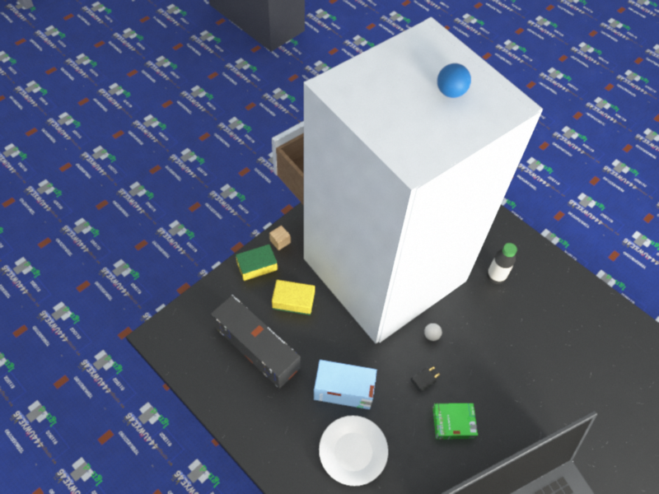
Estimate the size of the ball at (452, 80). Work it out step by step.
Real size ≈ 5.3 cm
Opposite edges: (441, 92), (465, 68)
Size in pixels = √((465 - 441)² + (92 - 68)²) = 34 px
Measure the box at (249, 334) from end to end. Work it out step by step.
Real size ≈ 22.4 cm
Opposite edges: (220, 306), (292, 375)
Size in pixels = √((292 - 220)² + (375 - 306)²) = 100 px
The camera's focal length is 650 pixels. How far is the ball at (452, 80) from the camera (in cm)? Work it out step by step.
Depth = focal length · real size / size in pixels = 650 · 5.3 / 34 = 101.3 cm
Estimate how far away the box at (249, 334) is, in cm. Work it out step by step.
Depth = focal length · real size / size in pixels = 650 · 22.4 / 100 = 145.6 cm
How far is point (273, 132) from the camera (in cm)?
273.3
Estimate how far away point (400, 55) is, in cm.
116.4
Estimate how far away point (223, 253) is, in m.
2.416
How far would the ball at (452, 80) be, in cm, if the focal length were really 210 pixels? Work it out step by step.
Depth = focal length · real size / size in pixels = 210 · 5.3 / 34 = 32.7 cm
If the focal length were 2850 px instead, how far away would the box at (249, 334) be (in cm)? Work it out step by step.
Depth = focal length · real size / size in pixels = 2850 · 22.4 / 100 = 638.4 cm
